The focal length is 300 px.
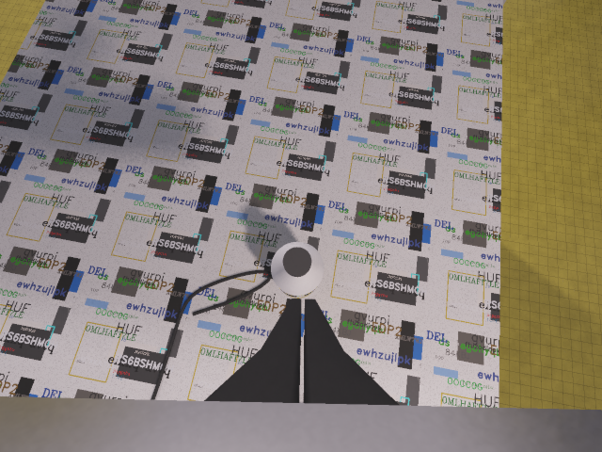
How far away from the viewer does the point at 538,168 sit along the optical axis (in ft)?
4.439

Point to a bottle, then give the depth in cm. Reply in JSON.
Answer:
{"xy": [297, 267], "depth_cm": 31.1}

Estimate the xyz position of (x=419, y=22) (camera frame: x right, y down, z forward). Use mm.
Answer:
(240, -414, 616)

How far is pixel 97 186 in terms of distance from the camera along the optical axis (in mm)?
517

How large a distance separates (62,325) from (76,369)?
70 mm

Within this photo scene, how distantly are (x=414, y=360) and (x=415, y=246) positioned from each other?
17.2 cm

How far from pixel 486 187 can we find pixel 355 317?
31.9cm

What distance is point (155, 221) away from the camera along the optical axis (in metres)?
0.501

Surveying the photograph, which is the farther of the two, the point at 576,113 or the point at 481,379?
the point at 576,113

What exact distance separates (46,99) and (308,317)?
0.722 m

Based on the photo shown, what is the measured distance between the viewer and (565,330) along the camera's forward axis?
1.170m

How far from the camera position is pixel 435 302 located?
0.469 metres

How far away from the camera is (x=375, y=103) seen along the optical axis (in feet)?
1.851

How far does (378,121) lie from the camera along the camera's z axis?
1.816ft

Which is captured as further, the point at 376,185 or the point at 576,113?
the point at 576,113

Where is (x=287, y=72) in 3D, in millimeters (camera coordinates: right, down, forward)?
(-26, -293, 581)

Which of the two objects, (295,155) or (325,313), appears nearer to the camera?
(325,313)

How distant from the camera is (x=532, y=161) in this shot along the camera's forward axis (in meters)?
1.362
